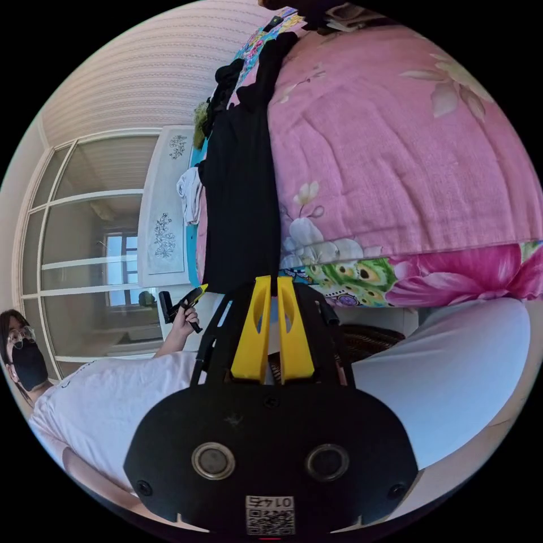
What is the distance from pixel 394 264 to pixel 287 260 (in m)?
0.147

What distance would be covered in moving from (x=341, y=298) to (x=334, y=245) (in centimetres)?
8.9

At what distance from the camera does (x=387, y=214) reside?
0.108m

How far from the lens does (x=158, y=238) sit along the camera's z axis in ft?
3.767

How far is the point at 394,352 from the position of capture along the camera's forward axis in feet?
0.468

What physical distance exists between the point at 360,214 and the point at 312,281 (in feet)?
0.394

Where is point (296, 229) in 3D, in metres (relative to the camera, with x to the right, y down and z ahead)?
(0.030, -0.063, 0.197)

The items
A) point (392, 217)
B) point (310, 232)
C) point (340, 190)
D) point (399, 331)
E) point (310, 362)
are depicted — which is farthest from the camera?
point (399, 331)

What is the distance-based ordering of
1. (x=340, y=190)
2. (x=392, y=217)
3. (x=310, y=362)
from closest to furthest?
(x=310, y=362), (x=392, y=217), (x=340, y=190)

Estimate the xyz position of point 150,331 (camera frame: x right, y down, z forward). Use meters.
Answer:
(-2.707, 1.169, 2.785)

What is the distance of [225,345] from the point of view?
0.069 m

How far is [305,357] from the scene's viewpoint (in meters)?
0.065

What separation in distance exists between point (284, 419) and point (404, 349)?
0.571 ft

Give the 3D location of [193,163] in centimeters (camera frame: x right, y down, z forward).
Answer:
(-77.2, -110.9, 118.1)

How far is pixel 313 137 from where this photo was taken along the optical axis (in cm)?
14.7

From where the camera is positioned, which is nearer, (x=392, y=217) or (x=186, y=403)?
(x=186, y=403)

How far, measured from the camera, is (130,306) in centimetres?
260.1

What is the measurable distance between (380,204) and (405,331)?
64.5cm

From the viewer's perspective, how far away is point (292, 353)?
6.6 cm

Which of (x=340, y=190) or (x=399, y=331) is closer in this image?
(x=340, y=190)

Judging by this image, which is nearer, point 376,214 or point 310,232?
point 376,214

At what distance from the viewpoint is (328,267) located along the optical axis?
0.188 m

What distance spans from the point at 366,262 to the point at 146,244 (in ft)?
5.075
